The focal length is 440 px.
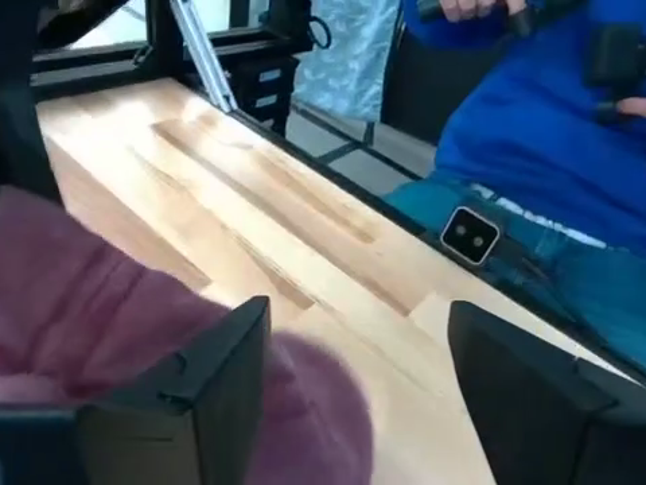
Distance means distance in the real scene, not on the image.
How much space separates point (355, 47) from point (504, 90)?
6.255 ft

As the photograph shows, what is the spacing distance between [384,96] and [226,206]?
223.5cm

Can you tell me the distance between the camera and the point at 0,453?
0.117 ft

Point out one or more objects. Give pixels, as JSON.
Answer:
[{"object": "hat", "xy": [46, 310]}]

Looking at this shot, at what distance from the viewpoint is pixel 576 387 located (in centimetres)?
6.3

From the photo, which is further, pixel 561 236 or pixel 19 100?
pixel 561 236

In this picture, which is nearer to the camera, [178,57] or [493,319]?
[493,319]

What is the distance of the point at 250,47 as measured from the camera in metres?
0.67

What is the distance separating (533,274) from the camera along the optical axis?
37.6 centimetres

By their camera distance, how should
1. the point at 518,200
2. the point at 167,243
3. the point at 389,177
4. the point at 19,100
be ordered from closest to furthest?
the point at 19,100 → the point at 167,243 → the point at 518,200 → the point at 389,177

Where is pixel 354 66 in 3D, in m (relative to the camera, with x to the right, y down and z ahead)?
(0.177, -0.974, 2.420)

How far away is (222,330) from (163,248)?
279 mm

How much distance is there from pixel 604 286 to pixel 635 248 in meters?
0.09

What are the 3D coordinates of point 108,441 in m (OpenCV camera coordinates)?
(-0.020, 0.019, 0.042)

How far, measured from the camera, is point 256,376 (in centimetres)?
9.0

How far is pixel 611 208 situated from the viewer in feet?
1.87

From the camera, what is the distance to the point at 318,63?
250.4 cm

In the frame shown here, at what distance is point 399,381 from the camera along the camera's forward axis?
29.7 cm
